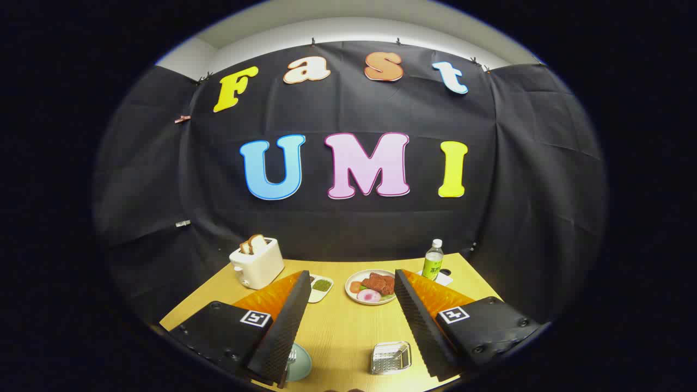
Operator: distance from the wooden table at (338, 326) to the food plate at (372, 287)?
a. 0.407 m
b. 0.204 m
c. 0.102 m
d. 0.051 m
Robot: b
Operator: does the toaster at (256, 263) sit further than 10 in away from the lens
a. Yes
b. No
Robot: a
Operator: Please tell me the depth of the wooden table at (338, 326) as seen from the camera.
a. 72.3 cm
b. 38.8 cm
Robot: b
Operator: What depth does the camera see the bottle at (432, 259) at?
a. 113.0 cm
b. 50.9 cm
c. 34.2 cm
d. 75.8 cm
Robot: b
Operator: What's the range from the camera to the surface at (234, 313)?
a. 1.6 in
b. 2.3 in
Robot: b
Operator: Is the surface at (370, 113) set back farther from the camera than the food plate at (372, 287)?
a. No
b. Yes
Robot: b
